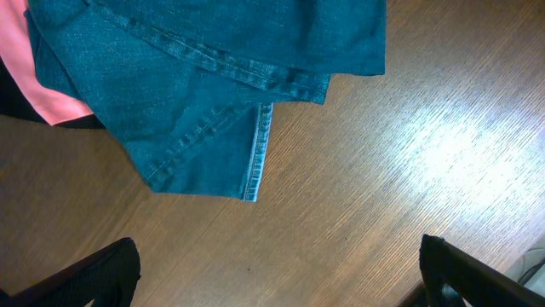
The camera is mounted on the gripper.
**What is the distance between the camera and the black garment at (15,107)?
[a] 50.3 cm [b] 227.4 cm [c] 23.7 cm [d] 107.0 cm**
[c]

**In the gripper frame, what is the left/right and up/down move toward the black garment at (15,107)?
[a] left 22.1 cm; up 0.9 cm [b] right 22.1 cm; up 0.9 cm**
[a]

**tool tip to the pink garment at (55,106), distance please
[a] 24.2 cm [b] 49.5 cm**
[a]

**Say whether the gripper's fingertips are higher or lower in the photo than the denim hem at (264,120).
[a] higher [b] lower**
[b]

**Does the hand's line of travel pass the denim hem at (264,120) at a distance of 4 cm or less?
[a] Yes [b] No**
[a]

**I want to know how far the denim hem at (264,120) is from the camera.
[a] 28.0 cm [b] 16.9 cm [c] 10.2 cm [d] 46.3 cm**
[a]

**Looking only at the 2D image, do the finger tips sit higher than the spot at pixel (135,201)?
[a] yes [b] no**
[b]

